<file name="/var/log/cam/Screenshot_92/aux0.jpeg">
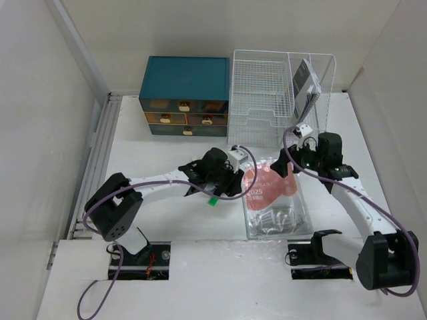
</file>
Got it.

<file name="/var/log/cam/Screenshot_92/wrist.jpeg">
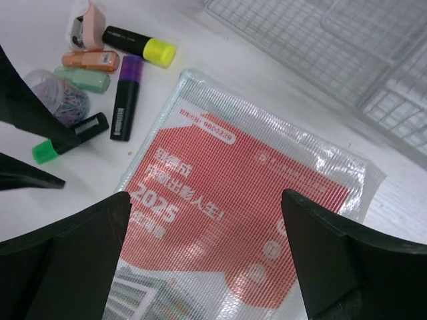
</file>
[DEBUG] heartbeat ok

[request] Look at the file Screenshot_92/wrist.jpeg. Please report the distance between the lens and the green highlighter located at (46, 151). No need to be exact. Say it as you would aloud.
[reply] thirty-three centimetres
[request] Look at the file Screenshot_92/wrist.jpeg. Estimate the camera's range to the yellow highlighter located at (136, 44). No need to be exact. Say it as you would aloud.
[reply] thirty-two centimetres
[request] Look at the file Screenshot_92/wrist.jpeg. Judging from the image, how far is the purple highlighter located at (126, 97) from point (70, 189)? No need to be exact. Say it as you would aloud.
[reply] thirteen centimetres
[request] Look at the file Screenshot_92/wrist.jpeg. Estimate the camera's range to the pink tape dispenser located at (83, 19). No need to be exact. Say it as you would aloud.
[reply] thirty-three centimetres
